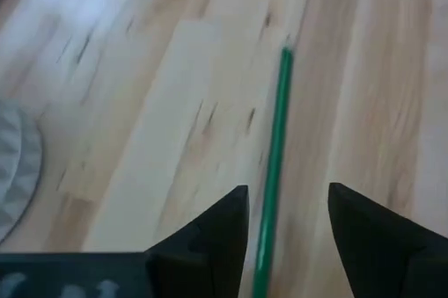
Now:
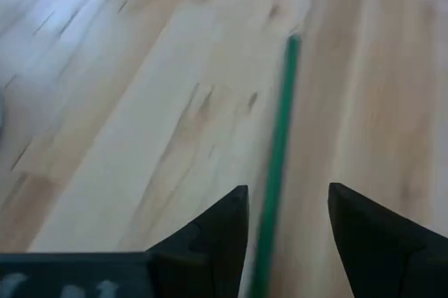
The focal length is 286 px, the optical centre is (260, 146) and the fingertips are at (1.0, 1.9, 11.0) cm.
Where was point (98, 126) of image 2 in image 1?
[120, 148]
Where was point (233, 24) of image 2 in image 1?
[230, 37]
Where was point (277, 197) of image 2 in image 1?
[276, 203]
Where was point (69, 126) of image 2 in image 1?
[97, 149]
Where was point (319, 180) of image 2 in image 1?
[313, 188]
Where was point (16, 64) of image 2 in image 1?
[46, 94]
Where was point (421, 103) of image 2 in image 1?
[412, 106]
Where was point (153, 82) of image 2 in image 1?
[162, 103]
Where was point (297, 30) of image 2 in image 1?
[290, 40]
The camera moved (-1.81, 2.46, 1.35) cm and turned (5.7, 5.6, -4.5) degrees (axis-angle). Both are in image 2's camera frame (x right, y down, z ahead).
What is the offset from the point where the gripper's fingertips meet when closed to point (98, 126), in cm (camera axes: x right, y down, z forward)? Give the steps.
Same point in image 1: (120, 148)
Lens distortion: small
Corrected for the turn = (120, 148) rotated by (-5.7, -5.6, 4.5) degrees = (82, 165)
Shift in y = 165 - 126 = 39 px
Pixels from centre = 165 - 146 = 19 px
Depth = (focal length * move down - pixels from centre * move ahead) / shift = (286 * 2.46 - 19 * 1.35) / 39 = (703.56 - 25.65) / 39 = 677.91 / 39 = 17.4 cm
Right of the camera: about -10.0 cm
Down from the camera: about -1.3 cm
From the fingertips = (right, down, depth) - fingertips = (-10.0, -1.3, 17.4) - (1.0, 1.9, 11.0) = (-11.0, -3.2, 6.4) cm
Between the fingers? no
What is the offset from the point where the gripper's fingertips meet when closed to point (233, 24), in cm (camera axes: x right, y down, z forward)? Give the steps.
Same point in image 1: (230, 37)
Lens distortion: small
Corrected for the turn = (230, 37) rotated by (-5.7, -5.6, 4.5) degrees = (210, 64)
Shift in y = 64 - 24 = 40 px
Pixels from centre = 64 - 146 = -82 px
Depth = (focal length * move down - pixels from centre * move ahead) / shift = (286 * 2.46 - (-82) * 1.35) / 40 = (703.56 - (-110.7)) / 40 = 814.26 / 40 = 20.4 cm
Right of the camera = (x - centre x) * depth / focal length = (233 - 260) * 20.4 / 286 = -1.9 cm
Down from the camera = (y - centre y) * depth / focal length = (24 - 146) * 20.4 / 286 = -8.7 cm
From the fingertips = (right, down, depth) - fingertips = (-1.9, -8.7, 20.4) - (1.0, 1.9, 11.0) = (-2.9, -10.6, 9.4) cm
Between the fingers? no
